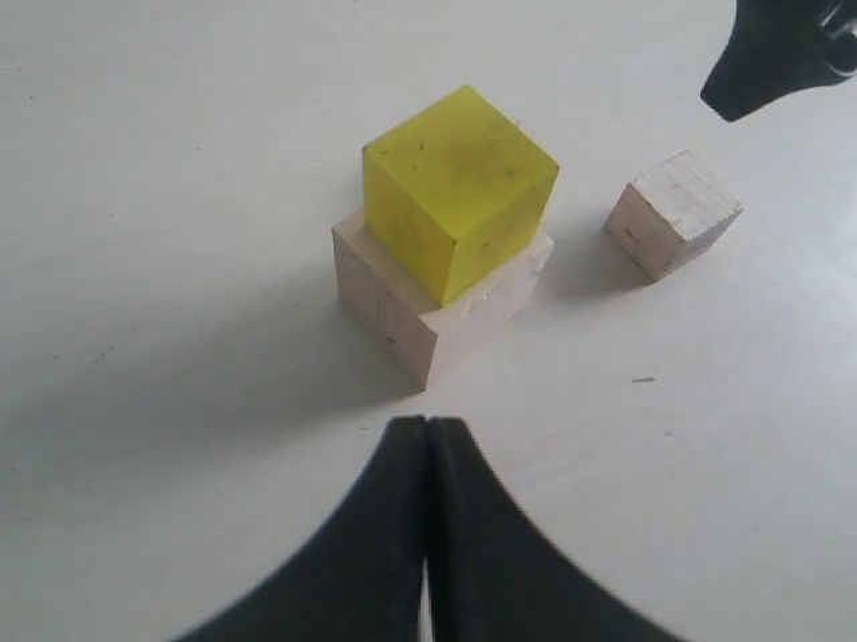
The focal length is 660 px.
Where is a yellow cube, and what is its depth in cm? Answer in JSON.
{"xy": [457, 181], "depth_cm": 26.4}
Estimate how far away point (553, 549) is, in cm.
7.6
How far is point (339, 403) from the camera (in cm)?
36.2
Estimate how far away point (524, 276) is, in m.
0.332
